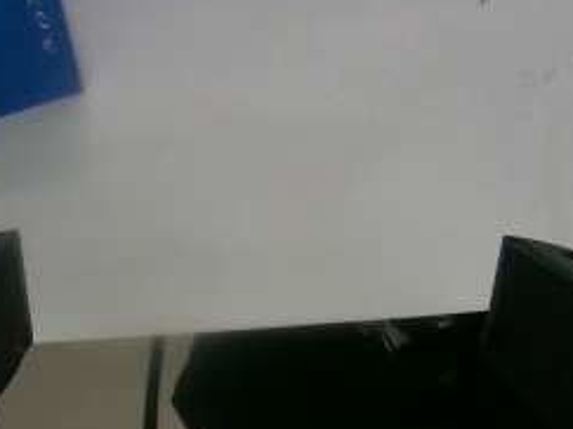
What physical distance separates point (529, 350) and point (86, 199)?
224 mm

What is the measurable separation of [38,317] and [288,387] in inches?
8.01

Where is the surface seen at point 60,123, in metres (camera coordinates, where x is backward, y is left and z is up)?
(-0.245, 0.114, 0.046)

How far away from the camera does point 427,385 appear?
538mm

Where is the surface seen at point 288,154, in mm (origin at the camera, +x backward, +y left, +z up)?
(-255, 0, 29)

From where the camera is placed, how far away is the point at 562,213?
271mm

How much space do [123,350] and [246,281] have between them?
792 millimetres

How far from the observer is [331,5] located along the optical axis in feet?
0.766

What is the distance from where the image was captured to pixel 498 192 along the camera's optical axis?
26.6cm

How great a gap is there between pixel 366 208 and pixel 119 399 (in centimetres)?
93.1

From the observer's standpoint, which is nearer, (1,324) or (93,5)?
(1,324)

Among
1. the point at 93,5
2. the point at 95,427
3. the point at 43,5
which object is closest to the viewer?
the point at 43,5

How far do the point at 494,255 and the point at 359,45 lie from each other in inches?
4.96

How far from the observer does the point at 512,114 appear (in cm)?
25.3

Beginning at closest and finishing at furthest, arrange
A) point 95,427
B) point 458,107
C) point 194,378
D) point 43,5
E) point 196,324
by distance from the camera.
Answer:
point 43,5, point 458,107, point 196,324, point 194,378, point 95,427

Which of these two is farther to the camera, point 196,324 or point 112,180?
point 196,324

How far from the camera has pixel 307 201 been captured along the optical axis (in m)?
0.264

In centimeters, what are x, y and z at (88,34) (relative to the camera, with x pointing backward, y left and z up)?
(-23.1, 9.4, 8.6)

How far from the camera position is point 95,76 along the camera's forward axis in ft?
0.782

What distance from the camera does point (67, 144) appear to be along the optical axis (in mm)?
249

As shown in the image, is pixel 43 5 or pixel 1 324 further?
pixel 43 5

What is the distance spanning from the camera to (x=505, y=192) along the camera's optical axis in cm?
26.6

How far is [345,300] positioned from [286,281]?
33 millimetres
